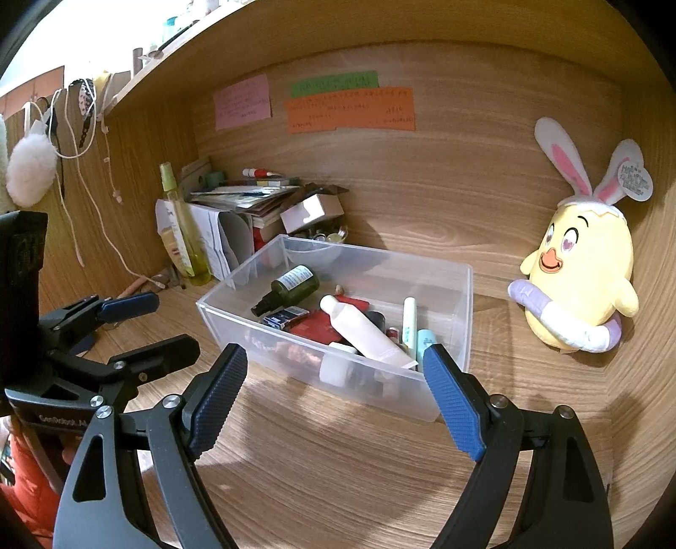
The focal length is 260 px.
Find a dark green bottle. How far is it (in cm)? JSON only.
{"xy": [299, 283], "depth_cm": 32.8}
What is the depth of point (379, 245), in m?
0.428
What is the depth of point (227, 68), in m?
0.271
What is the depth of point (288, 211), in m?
0.383
